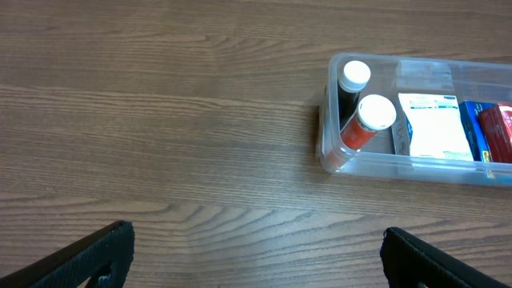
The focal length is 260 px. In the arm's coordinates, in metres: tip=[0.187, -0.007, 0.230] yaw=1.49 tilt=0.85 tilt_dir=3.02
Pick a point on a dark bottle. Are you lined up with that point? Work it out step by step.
Dark bottle: pixel (354, 78)
Where the gripper would land, going straight down: (246, 247)
Gap right in the image ≈ 0.110 m
Gap up in the image ≈ 0.165 m
Image right, in the arm's axes = (cos(yaw), sin(yaw)) = (cos(1.49), sin(1.49)) = (0.081, 0.997)
Image up, in the arm's axes = (-sin(yaw), cos(yaw)) = (-0.997, 0.081)
Move = gap right × image right + gap up × image up = 0.110 × (0.081, 0.997) + 0.165 × (-0.997, 0.081) = (-0.156, 0.123) m
Goal = tip + move = (0.187, -0.007) + (-0.156, 0.123) = (0.031, 0.116) m
Distance to move = √((-0.156)² + 0.123²) = 0.199 m
Lined up (within 0.02 m)? 0.199 ≥ 0.02, so no
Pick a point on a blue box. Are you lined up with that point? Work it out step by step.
Blue box: pixel (470, 107)
Where the gripper would land, going straight down: (246, 247)
Gap right in the image ≈ 0.299 m
Gap up in the image ≈ 0.177 m
Image right, in the arm's axes = (cos(yaw), sin(yaw)) = (cos(1.49), sin(1.49)) = (0.081, 0.997)
Image up, in the arm's axes = (-sin(yaw), cos(yaw)) = (-0.997, 0.081)
Move = gap right × image right + gap up × image up = 0.299 × (0.081, 0.997) + 0.177 × (-0.997, 0.081) = (-0.152, 0.312) m
Goal = tip + move = (0.187, -0.007) + (-0.152, 0.312) = (0.035, 0.305) m
Distance to move = √((-0.152)² + 0.312²) = 0.347 m
Lined up (within 0.02 m)? 0.347 ≥ 0.02, so no
